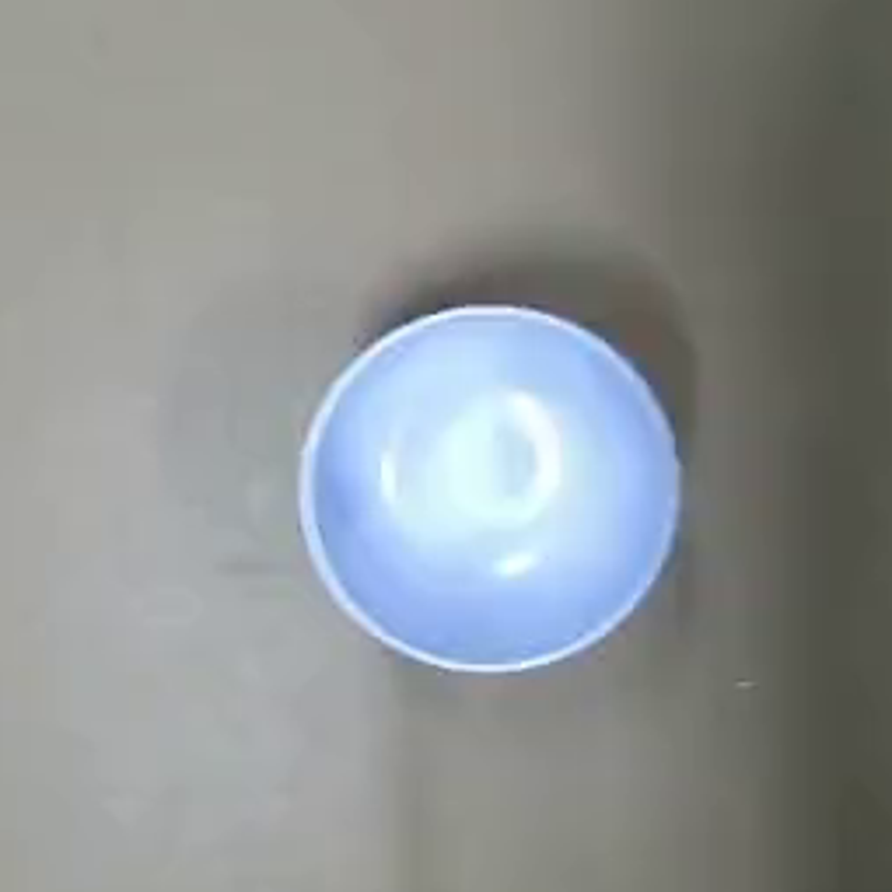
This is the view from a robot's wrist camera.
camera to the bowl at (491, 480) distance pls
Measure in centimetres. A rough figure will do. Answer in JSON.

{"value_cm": 53}

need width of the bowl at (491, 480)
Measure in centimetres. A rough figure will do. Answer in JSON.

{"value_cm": 14}

